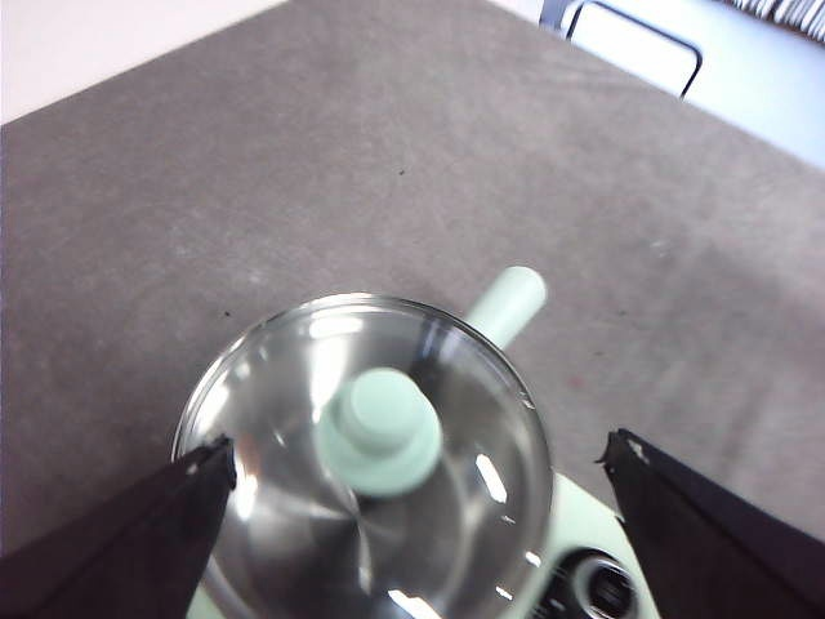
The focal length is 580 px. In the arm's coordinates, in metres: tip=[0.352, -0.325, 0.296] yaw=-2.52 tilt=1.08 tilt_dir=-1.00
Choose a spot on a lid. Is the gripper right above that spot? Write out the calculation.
Lid: pixel (373, 451)
Going straight down, the gripper lands at: (395, 607)
Offset right in the picture ≈ -0.011 m
Offset up in the picture ≈ 0.045 m
Picture right, in the arm's axes = (cos(yaw), sin(yaw)) = (cos(-2.52), sin(-2.52)) = (-0.813, -0.582)
Picture up, in the arm's axes = (-sin(yaw), cos(yaw)) = (0.582, -0.813)
Move = offset right × picture right + offset up × picture up = -0.011 × (-0.813, -0.582) + 0.045 × (0.582, -0.813) = (0.035, -0.030) m
Target = tip + move = (0.352, -0.325) + (0.035, -0.030) = (0.387, -0.355) m
Length of the move = √(0.035² + (-0.030)²) = 0.046 m
Lined up (within 0.02 m)? 0.046 ≥ 0.02, so no
